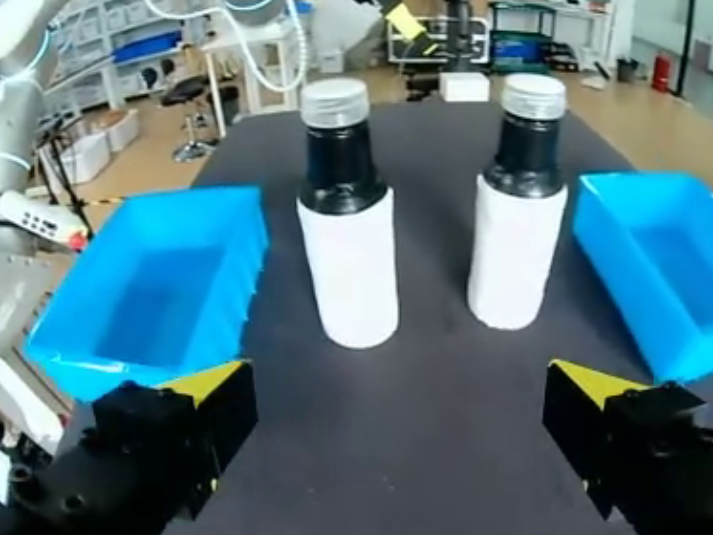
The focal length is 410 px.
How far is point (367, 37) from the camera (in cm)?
392.5
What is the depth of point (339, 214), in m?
0.24
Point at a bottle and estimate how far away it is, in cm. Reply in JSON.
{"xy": [522, 192], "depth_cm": 25.5}
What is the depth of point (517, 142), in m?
0.25
